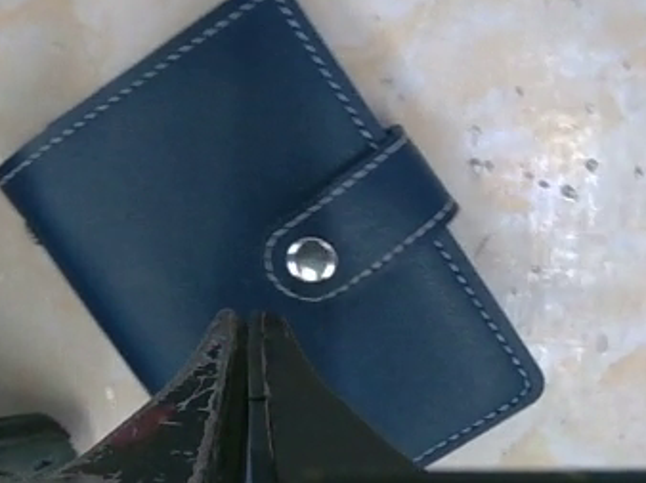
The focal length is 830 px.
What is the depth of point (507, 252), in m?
0.185
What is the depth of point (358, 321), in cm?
17.2
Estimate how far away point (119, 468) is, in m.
0.079
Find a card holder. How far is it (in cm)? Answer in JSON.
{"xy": [268, 230], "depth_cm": 17.0}
